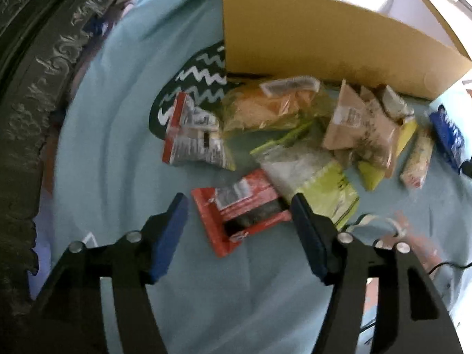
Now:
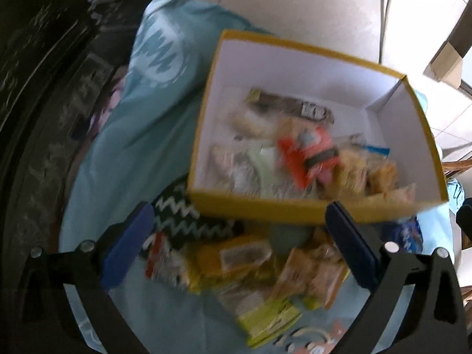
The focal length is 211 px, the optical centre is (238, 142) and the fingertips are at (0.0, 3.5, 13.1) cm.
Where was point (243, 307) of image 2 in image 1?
[298, 174]
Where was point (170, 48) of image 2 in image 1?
out of view
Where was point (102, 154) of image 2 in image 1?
[116, 45]
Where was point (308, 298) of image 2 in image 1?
[367, 162]
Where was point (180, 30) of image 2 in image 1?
out of view
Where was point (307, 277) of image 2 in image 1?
[365, 116]
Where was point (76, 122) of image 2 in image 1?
[91, 19]
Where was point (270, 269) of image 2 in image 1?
[319, 123]
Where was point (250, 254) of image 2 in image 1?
[296, 83]
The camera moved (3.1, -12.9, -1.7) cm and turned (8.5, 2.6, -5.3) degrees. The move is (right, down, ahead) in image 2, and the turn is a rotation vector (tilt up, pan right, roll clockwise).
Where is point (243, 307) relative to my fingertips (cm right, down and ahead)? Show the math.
In image 1: (298, 174)
Lens distortion: too large to triangulate
Depth by eye ≈ 18.5 cm
Right of the camera ≈ 0.6 cm
Down from the camera ≈ 18.7 cm
From the fingertips = (right, down, depth) − fingertips = (0.6, 18.7, 18.5) − (0.0, 3.5, 13.1) = (0.6, 15.2, 5.4) cm
Would closing now pinch that exact spot? no
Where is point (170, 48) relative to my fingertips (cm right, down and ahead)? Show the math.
In image 1: out of view, so can't triangulate
Depth by eye ≈ 26.4 cm
Right of the camera ≈ -9.5 cm
Down from the camera ≈ -13.1 cm
From the fingertips = (right, down, depth) − fingertips = (-9.5, -13.1, 26.4) − (0.0, 3.5, 13.1) = (-9.5, -16.6, 13.3) cm
Would closing now pinch that exact spot? no
